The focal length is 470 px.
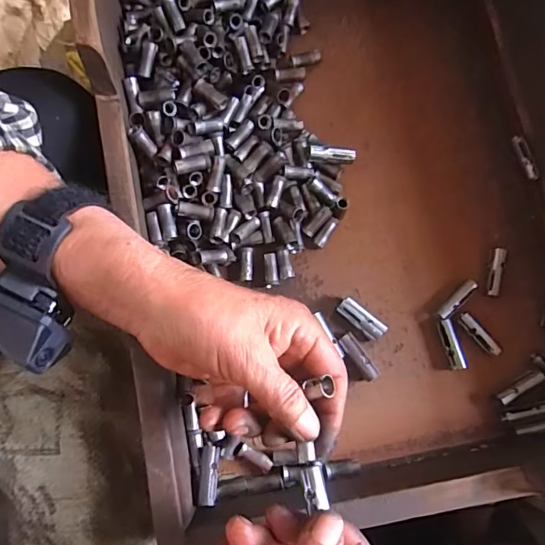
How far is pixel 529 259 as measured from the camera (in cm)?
35.2

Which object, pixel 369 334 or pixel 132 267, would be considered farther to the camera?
pixel 369 334

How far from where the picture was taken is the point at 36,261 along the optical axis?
24.9 cm

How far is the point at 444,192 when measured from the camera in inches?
14.71

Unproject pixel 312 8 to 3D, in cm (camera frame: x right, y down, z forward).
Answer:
(3.3, -22.0, 39.5)

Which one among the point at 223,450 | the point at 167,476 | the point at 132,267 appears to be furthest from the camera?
the point at 223,450

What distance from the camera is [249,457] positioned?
1.057ft

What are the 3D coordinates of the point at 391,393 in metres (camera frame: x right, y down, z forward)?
(0.087, 0.088, 0.339)

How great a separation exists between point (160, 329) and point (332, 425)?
0.10 meters

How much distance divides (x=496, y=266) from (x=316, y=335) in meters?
0.17

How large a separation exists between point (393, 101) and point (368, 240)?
0.12 m

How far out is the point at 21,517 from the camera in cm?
31.3

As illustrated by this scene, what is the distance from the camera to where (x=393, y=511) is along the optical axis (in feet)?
0.90

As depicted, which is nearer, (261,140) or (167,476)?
(167,476)

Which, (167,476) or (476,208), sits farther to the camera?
(476,208)

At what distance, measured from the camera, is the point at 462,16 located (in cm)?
39.8

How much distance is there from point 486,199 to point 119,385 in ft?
1.03

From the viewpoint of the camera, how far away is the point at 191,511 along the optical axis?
11.84 inches

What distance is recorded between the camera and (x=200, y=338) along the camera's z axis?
229mm

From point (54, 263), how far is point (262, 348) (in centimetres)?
11.9

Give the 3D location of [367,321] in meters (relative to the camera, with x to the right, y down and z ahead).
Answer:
(0.068, 0.035, 0.337)

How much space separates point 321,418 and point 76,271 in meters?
0.15

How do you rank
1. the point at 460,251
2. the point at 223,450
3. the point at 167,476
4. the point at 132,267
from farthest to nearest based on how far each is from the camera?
the point at 460,251 > the point at 223,450 > the point at 167,476 > the point at 132,267
